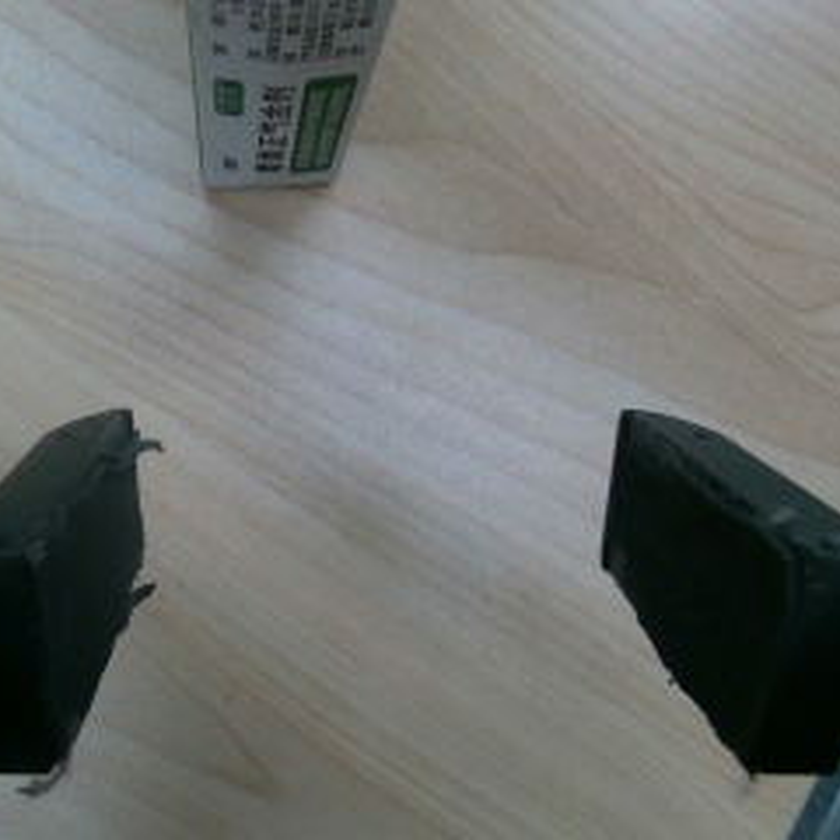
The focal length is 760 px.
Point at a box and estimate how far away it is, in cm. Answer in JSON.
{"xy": [281, 50], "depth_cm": 10.7}
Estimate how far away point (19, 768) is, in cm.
7.2
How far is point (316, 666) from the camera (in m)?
0.150
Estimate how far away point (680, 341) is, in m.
0.168
